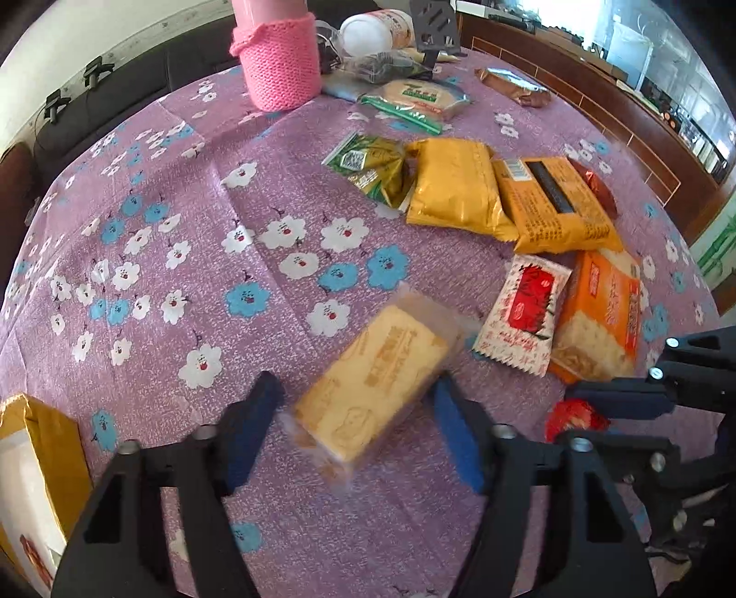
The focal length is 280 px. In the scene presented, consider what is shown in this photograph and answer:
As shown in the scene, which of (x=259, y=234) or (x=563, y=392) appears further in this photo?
(x=259, y=234)

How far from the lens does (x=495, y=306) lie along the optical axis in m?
0.133

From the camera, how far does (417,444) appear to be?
0.108m

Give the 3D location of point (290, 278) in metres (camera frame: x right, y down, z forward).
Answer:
(-0.033, -0.012, 0.144)

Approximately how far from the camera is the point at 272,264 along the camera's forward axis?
146 mm

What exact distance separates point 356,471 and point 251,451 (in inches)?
1.85

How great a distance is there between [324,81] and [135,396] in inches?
13.73

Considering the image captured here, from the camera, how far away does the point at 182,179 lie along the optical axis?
180 millimetres

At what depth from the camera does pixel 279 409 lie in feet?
0.379

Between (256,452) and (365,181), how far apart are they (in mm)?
156

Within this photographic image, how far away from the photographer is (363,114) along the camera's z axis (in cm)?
21.1

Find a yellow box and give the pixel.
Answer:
[42,460]

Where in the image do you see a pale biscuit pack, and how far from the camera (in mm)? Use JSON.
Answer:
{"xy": [373, 396], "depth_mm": 101}

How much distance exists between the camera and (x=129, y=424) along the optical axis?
0.108 meters

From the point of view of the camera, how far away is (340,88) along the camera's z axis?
24.1cm

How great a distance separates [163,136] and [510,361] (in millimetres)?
399

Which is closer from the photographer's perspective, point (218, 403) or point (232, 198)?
point (218, 403)

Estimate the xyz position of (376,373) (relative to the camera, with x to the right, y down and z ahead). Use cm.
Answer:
(0.9, 2.7, 10.6)

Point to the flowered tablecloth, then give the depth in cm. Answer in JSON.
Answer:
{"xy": [276, 193], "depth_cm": 16.7}

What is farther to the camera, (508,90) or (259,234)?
(508,90)
